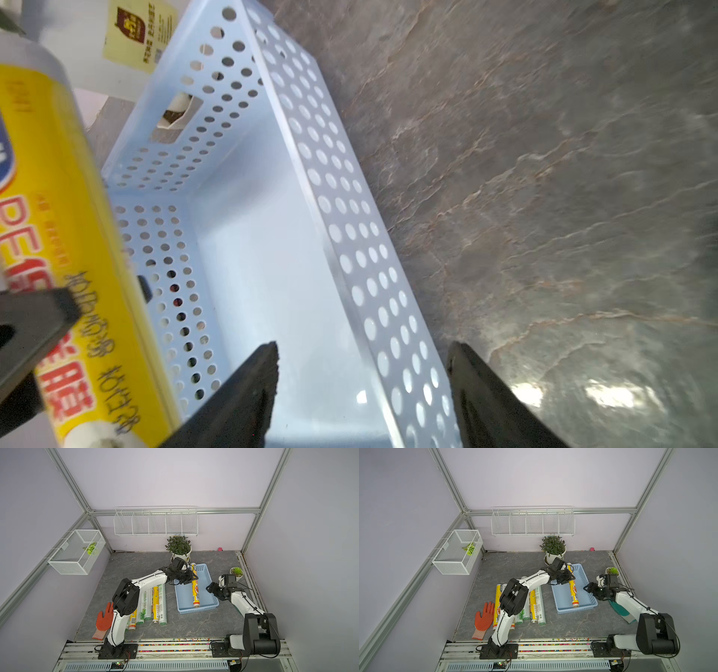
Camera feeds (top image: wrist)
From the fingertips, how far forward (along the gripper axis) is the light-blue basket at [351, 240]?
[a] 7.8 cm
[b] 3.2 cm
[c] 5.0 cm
[c] 5.0 cm
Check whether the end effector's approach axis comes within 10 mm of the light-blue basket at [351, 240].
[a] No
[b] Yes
[a] No
